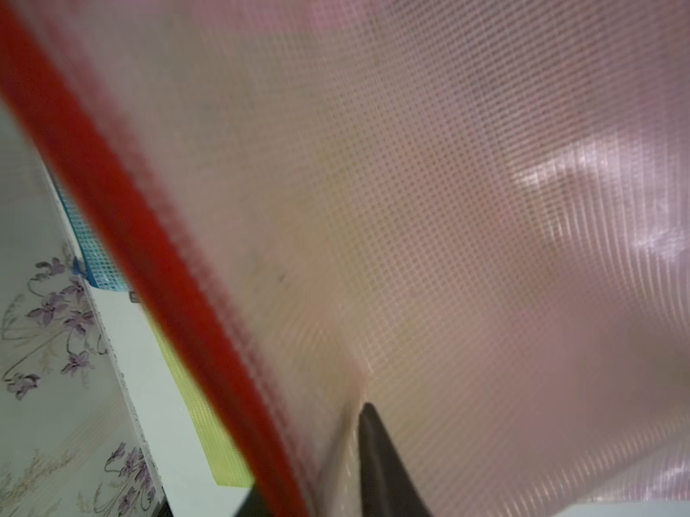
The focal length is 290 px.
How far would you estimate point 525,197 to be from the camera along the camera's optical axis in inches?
4.02

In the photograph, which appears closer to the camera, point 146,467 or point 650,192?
point 650,192

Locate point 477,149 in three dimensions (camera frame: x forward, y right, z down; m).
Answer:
(0.099, 0.044, -0.034)

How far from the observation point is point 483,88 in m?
0.094

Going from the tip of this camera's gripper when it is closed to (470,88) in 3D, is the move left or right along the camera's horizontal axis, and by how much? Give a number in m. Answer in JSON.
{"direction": "right", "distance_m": 0.044}

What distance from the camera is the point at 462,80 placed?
0.093m

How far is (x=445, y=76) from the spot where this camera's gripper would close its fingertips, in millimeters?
110

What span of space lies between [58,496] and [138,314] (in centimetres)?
19.6

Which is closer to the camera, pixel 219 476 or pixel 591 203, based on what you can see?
pixel 591 203

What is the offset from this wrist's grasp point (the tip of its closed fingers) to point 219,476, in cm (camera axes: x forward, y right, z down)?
(16.1, -11.0, 13.4)

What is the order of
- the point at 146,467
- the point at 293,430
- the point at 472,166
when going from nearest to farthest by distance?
the point at 293,430 → the point at 472,166 → the point at 146,467

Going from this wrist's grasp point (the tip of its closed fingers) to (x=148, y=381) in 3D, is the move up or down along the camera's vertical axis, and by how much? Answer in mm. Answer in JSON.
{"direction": "down", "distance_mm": 42}

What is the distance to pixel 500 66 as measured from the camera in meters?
0.091

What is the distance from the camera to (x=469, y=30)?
3.50 inches

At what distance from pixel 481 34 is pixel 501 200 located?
0.049m

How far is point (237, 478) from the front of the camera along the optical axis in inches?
10.02

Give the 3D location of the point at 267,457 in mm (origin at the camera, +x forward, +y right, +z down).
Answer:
(113, -31, 73)

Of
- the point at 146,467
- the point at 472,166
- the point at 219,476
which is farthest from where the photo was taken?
the point at 146,467

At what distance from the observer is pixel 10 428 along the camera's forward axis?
20.8cm

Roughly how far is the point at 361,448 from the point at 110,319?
8.36 inches

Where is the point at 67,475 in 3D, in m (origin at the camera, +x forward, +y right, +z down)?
(0.249, -0.246, 0.180)

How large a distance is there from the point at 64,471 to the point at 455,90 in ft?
1.284

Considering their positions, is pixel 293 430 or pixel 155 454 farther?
pixel 155 454

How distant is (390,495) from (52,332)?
300mm

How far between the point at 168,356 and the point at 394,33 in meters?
0.228

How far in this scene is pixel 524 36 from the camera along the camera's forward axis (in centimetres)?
8.8

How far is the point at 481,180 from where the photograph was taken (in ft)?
0.332
